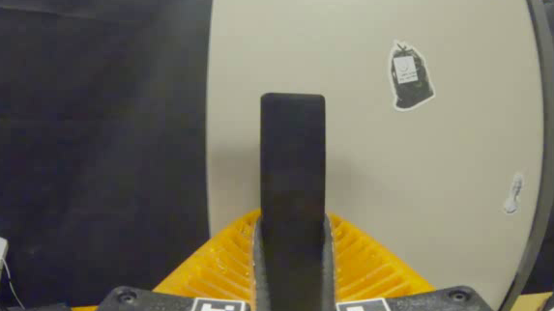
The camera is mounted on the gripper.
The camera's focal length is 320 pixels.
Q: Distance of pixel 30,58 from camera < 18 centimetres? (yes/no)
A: no
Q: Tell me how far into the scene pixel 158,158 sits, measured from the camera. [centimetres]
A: 60.4
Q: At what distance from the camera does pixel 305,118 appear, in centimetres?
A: 11.6
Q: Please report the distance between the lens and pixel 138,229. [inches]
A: 23.3
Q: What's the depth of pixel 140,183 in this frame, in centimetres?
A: 58.8
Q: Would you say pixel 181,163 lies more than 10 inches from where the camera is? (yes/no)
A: yes
